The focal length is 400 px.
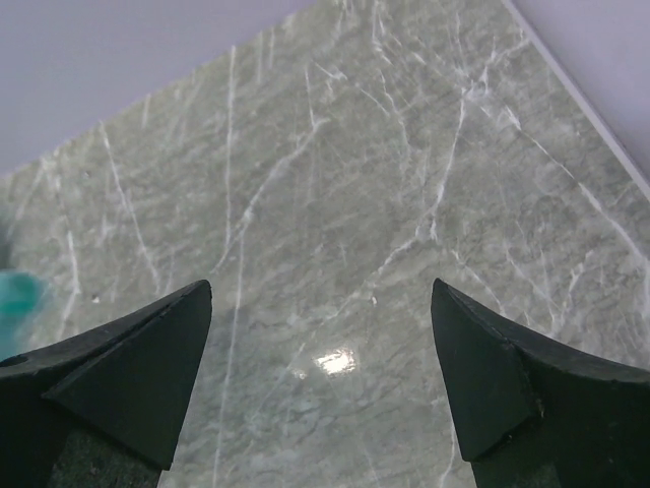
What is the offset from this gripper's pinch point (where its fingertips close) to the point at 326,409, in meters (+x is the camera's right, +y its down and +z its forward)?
(-0.001, 0.140, 0.229)

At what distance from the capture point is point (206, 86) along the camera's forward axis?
56.4cm

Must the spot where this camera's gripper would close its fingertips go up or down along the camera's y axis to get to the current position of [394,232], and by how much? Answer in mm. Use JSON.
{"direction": "up", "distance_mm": 29}

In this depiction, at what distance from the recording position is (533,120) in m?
0.401

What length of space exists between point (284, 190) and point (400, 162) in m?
0.137

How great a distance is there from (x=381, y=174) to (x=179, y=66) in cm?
36.1

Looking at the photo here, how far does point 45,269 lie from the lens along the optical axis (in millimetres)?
556

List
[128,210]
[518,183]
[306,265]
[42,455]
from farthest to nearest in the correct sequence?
[128,210] > [306,265] > [518,183] > [42,455]

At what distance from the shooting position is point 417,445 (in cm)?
34.4

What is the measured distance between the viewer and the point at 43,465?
67mm

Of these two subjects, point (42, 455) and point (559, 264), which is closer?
point (42, 455)

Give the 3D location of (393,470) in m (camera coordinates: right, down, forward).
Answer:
(0.053, 0.198, 0.345)

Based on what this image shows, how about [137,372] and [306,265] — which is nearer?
[137,372]

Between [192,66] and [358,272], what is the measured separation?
1.351 feet

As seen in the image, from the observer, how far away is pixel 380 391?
1.207 feet

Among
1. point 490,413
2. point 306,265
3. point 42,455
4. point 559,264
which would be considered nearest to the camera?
point 42,455

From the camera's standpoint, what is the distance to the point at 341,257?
42.0 cm

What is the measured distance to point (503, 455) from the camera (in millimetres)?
86

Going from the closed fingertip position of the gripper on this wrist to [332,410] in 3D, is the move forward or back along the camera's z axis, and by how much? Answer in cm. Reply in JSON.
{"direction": "forward", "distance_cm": 22.7}

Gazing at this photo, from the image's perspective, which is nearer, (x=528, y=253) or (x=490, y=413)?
(x=490, y=413)

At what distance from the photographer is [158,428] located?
10.5 cm

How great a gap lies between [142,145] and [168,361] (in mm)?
540

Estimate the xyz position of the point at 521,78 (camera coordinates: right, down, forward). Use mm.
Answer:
(200, -173, 419)

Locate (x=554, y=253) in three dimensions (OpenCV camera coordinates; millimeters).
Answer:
(199, 10, 357)

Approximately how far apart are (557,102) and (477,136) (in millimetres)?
83

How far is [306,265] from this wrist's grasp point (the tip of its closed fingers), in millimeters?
282

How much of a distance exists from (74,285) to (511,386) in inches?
23.23
